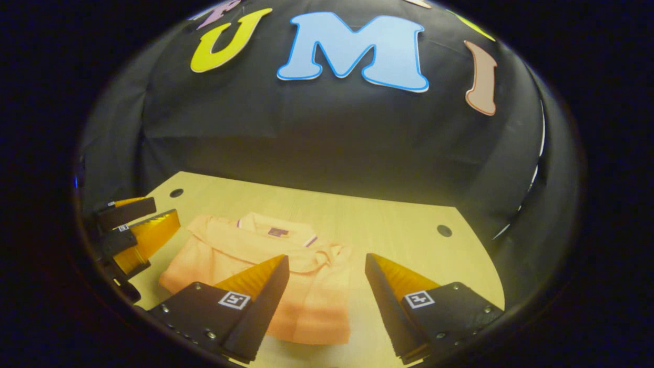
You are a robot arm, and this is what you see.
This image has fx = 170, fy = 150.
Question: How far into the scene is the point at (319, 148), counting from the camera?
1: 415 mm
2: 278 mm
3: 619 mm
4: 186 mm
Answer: 1

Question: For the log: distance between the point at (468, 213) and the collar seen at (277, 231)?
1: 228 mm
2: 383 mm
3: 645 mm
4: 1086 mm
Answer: 3

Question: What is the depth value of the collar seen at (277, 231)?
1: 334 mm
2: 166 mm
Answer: 1

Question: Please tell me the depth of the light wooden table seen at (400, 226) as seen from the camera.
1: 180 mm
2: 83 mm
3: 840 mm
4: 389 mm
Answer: 4

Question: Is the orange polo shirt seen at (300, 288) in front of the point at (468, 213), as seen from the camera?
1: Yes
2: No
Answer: 1

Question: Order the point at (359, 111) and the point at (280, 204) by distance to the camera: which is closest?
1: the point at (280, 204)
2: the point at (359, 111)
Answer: 2

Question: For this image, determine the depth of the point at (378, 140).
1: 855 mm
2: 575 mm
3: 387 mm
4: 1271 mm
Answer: 3

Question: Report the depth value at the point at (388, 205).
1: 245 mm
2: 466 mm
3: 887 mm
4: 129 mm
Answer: 2

